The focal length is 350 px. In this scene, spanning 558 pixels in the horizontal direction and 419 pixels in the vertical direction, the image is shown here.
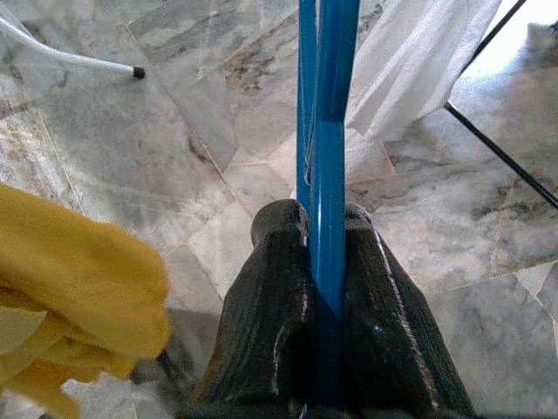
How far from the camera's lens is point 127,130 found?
0.882m

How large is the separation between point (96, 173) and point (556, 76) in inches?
56.46

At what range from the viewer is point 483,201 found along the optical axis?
908 mm

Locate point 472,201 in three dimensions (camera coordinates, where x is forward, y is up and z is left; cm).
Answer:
(90.3, 1.5, -49.7)

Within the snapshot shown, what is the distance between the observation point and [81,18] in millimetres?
1027

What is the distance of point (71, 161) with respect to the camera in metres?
0.832

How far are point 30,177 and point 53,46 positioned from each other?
0.411m

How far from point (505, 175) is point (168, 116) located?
910 millimetres

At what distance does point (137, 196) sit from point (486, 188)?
0.876 metres

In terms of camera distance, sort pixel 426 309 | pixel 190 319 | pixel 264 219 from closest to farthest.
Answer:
pixel 426 309 < pixel 264 219 < pixel 190 319

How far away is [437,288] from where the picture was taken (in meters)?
0.791

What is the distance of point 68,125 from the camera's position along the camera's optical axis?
873mm

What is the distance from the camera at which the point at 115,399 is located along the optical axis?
63.7cm

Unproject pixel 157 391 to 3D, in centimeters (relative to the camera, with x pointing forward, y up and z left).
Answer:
(64.9, -33.8, 22.1)

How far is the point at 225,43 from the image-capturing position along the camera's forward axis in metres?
1.046

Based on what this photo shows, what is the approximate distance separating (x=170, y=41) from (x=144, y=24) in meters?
0.106

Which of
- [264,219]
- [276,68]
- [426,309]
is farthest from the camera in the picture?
[276,68]

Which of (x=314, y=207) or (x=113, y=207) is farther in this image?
(x=113, y=207)

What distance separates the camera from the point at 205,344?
0.689 m

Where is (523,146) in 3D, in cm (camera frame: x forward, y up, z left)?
(100.9, 17.4, -70.4)

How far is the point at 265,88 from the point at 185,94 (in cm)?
21.9

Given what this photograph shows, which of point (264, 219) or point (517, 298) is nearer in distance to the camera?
point (264, 219)

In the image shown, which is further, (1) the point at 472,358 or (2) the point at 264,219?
(1) the point at 472,358
